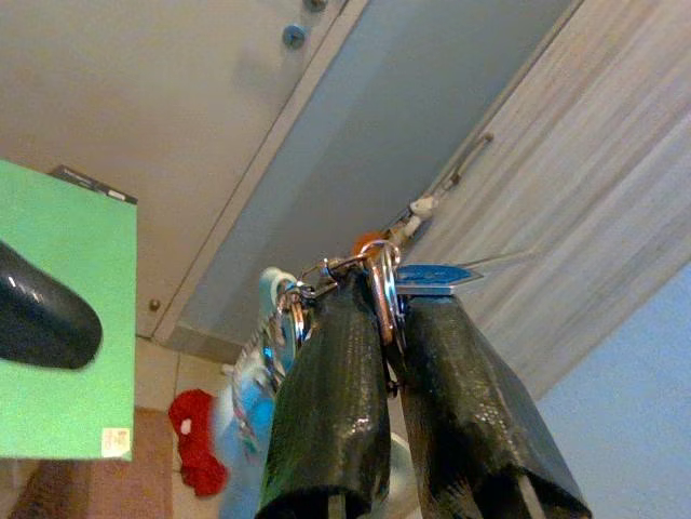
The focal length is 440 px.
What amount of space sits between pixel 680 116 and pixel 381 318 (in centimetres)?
61.4

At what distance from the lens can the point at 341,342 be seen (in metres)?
0.067

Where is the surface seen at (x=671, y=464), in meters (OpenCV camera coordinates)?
(0.190, 0.121, 0.252)

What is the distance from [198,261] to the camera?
3.859 ft

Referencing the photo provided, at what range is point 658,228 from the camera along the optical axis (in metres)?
0.480

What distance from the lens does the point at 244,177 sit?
109.2cm

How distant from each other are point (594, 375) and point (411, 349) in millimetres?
300

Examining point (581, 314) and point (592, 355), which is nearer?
point (592, 355)

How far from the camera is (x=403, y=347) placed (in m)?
0.078

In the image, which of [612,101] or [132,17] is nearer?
[612,101]

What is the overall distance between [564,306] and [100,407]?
1.706ft

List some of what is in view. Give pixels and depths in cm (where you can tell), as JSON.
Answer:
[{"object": "blue tag", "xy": [432, 279], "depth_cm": 8.4}, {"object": "key ring", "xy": [379, 283]}]

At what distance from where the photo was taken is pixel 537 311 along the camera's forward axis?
0.561m

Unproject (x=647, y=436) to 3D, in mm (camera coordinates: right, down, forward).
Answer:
(188, 111, 268)

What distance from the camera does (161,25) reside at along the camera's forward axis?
912 mm

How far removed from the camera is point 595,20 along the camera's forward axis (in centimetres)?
71.1

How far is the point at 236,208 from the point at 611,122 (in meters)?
0.838

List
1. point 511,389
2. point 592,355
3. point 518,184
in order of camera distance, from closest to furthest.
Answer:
1. point 511,389
2. point 592,355
3. point 518,184
